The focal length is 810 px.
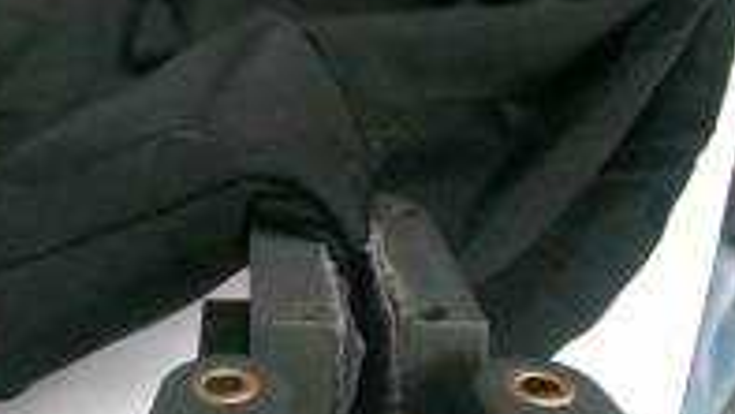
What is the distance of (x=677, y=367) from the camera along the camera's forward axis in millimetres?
306

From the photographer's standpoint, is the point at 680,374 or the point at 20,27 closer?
the point at 20,27

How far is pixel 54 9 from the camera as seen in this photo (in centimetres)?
24.4

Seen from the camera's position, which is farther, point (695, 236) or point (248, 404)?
point (695, 236)

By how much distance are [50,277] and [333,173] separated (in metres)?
0.060

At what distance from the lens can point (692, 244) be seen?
1.112 ft

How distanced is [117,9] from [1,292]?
132 millimetres

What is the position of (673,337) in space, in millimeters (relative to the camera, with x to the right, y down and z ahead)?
(110, 48, 312)

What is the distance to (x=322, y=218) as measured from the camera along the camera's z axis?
0.388 ft

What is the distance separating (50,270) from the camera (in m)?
0.148

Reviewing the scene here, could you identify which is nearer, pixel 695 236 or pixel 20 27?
pixel 20 27

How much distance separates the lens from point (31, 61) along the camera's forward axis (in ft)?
0.759

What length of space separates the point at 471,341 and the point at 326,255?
0.077 feet

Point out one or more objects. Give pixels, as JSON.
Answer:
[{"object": "cloth", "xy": [180, 113]}]

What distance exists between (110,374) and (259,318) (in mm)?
151

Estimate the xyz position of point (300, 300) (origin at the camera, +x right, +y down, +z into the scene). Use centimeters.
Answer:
(-0.7, 1.0, 8.6)

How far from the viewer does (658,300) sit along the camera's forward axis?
318 mm

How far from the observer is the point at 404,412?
0.270 feet
